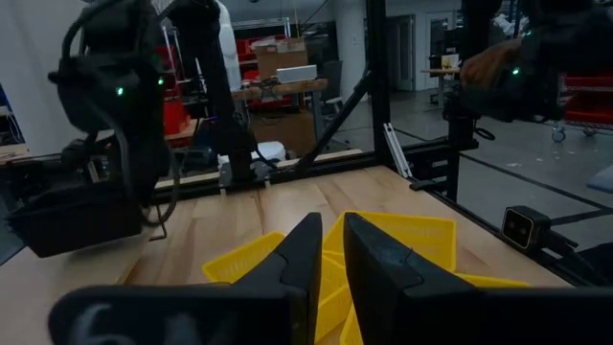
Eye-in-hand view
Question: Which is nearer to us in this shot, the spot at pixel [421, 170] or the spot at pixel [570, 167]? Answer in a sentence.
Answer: Between the spot at pixel [570, 167] and the spot at pixel [421, 170], the nearer to the camera turns out to be the spot at pixel [421, 170].

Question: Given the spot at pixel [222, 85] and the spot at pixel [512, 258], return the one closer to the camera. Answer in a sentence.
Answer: Of the spot at pixel [512, 258] and the spot at pixel [222, 85], the one nearer the lens is the spot at pixel [512, 258].

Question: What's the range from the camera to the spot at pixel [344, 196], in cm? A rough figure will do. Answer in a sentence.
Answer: The range from the camera to the spot at pixel [344, 196] is 65cm.

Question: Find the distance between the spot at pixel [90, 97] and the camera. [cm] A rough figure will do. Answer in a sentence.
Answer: The depth of the spot at pixel [90, 97] is 32cm.

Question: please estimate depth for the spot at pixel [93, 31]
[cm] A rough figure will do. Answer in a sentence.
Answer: The spot at pixel [93, 31] appears at a camera distance of 35cm.

